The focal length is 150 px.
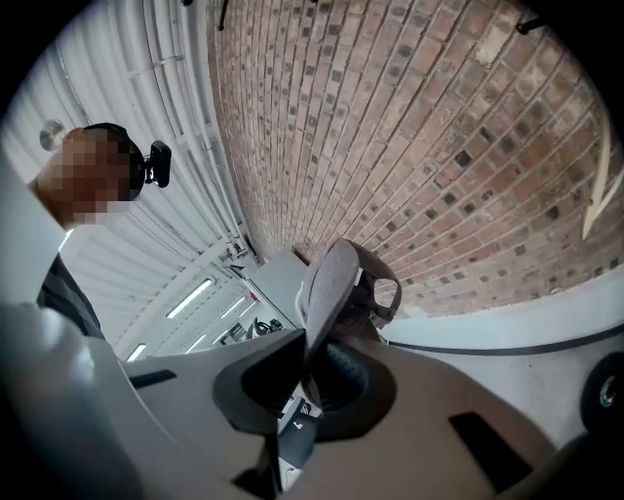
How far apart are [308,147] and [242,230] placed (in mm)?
2613

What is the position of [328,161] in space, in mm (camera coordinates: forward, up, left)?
(624, 423, -85)

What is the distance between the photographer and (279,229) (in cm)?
158.3

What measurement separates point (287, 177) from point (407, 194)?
723mm

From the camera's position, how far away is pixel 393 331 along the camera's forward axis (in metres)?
1.264

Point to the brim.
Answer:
(325, 293)

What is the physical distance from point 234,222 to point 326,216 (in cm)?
182.3

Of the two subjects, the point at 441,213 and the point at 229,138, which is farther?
the point at 229,138

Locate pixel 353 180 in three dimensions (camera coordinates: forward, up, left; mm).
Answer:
(606, 321, -194)

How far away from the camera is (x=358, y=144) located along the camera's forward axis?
1.564 ft

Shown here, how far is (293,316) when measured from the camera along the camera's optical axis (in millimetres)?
1303

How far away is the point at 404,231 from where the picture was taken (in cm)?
59.3

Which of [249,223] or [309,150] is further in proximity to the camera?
[249,223]

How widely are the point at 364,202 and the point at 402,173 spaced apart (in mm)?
225

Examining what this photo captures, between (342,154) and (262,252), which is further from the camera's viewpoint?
(262,252)

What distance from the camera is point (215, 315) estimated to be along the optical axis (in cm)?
429.8

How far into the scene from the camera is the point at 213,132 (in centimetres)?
108.6

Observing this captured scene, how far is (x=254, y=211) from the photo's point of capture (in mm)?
1775
